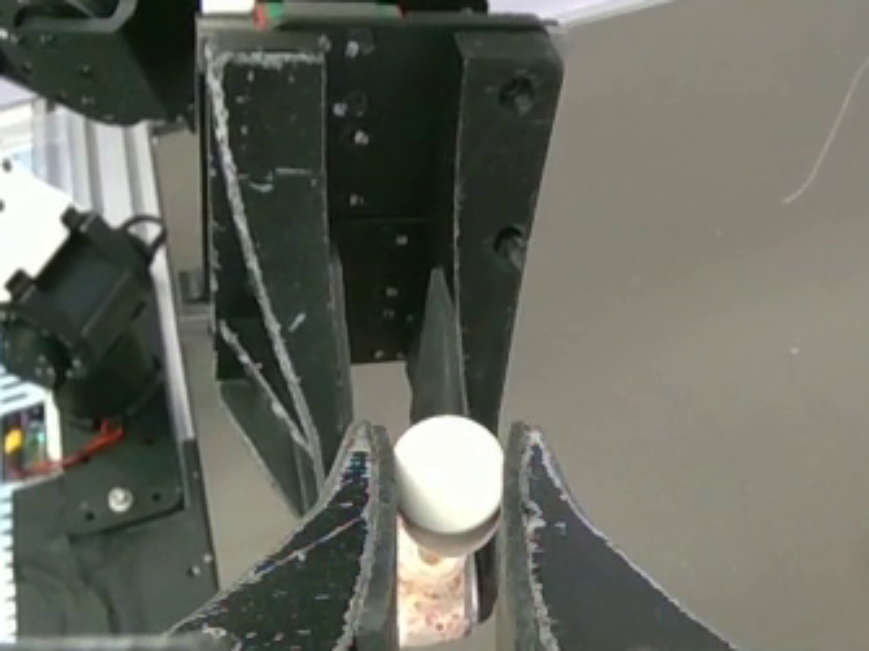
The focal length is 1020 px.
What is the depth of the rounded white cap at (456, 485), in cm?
11.9
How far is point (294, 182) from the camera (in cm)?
20.1
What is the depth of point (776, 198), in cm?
71.9
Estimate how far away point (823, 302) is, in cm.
66.6
